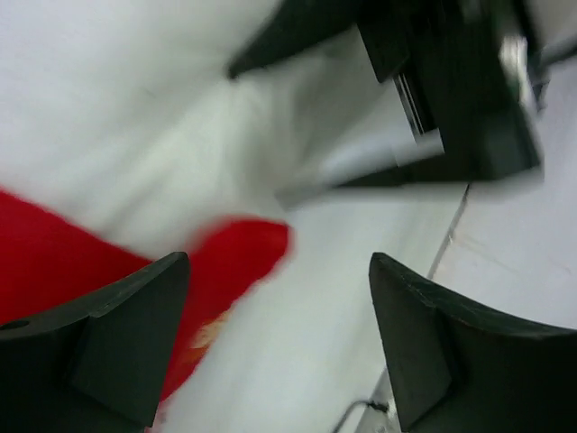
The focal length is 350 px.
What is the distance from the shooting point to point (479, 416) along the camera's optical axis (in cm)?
6.7

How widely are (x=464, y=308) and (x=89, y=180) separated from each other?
1.020 feet

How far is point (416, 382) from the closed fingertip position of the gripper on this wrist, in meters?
0.07

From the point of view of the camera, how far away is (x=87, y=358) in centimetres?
7.7

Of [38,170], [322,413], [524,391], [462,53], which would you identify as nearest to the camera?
[524,391]

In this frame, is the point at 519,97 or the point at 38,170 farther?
the point at 38,170

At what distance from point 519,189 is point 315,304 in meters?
0.31

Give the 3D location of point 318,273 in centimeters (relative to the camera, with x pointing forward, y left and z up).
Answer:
(38.3, -3.2, -6.1)

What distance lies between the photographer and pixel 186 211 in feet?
1.09

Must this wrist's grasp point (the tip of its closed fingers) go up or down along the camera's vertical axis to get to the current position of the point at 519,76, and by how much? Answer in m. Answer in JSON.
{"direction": "up", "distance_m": 0.064}

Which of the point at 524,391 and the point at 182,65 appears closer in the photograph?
the point at 524,391

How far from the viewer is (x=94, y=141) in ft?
0.98

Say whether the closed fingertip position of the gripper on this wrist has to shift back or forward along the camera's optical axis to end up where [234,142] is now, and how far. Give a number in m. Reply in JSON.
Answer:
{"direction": "forward", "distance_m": 0.187}

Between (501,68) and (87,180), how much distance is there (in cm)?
30.7

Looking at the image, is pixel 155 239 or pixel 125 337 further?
pixel 155 239

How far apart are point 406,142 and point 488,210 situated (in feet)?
0.49

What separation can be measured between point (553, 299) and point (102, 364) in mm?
602

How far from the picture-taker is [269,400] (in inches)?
15.17

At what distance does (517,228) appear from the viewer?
0.46m

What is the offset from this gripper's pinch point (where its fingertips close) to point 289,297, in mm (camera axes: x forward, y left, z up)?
(227, -7, -68)

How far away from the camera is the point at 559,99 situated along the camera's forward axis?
0.45 metres

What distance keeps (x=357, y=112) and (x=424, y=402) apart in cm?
32.6

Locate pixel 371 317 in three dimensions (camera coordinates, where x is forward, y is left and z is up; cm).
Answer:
(41.2, -9.7, -11.7)

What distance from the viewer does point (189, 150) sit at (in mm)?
325

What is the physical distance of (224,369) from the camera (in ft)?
1.20

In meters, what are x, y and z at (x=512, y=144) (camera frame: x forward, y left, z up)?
(0.123, -0.078, 0.025)

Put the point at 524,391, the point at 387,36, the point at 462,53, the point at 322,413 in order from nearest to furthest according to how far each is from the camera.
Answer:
the point at 524,391, the point at 462,53, the point at 387,36, the point at 322,413
